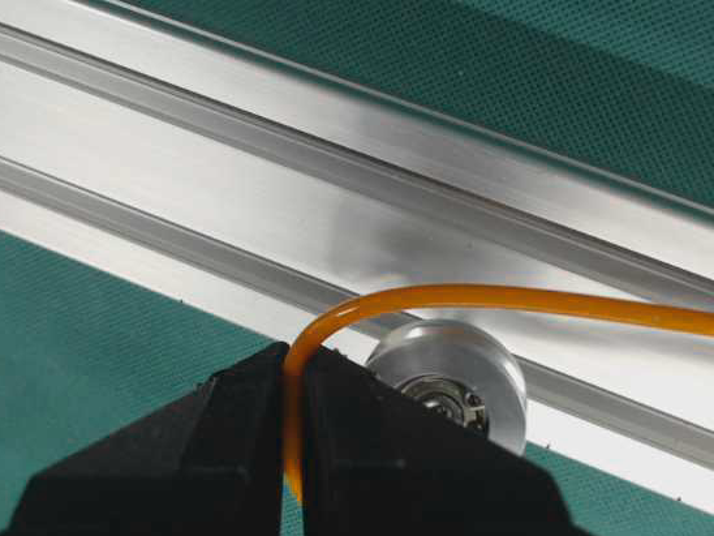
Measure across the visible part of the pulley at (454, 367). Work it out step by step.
Actual span ≈ 2.7 cm
Edges: (388, 333), (526, 406)
Apparent span = √((526 - 388)² + (406 - 333)²) = 156 px
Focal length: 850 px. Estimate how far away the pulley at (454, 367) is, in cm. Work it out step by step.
Distance from the camera = focal length × actual span / apparent span = 850 × 2.7 / 156 = 14.7 cm
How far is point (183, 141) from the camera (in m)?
0.177
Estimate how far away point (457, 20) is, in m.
0.180
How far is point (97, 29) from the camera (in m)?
0.173
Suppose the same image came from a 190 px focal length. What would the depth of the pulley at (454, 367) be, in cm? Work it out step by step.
Distance from the camera = focal length × actual span / apparent span = 190 × 2.7 / 156 = 3.3 cm
